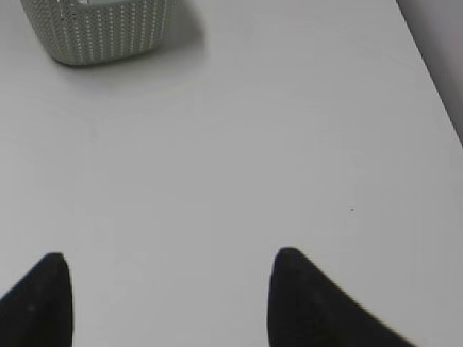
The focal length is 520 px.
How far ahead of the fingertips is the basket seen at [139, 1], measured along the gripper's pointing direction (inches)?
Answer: Estimated 14.6 inches.
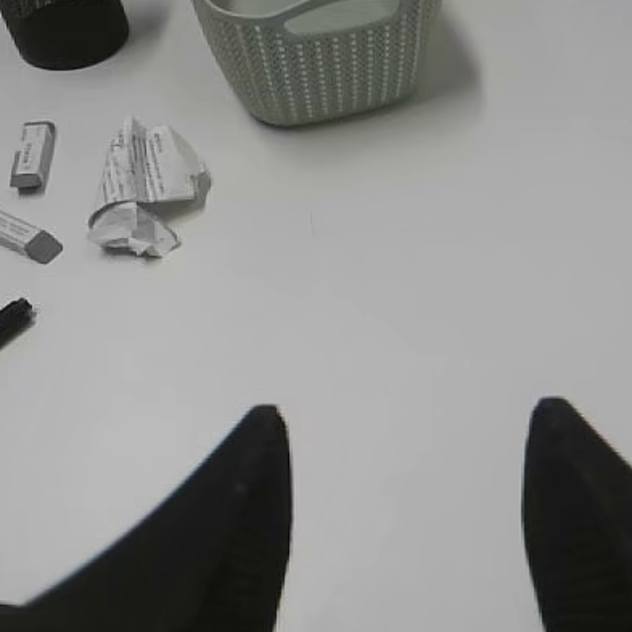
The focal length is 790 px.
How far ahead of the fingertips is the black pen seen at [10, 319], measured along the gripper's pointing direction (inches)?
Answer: Estimated 10.7 inches.
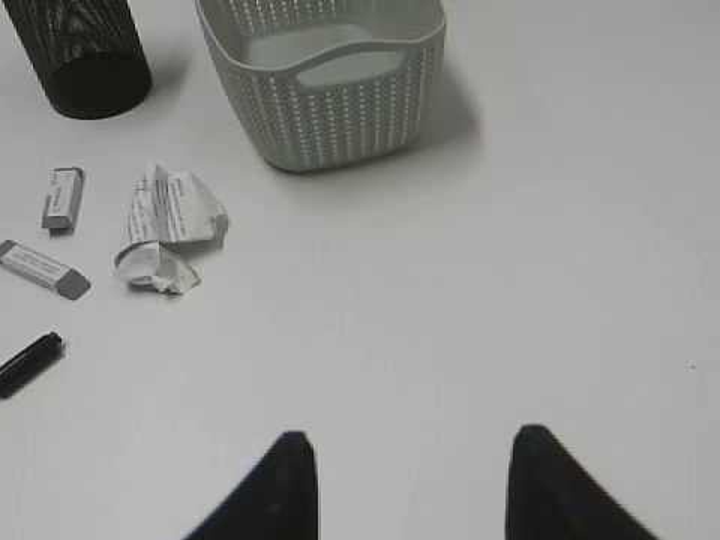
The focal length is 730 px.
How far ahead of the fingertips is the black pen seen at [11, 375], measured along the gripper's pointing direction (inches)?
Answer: Estimated 10.2 inches.
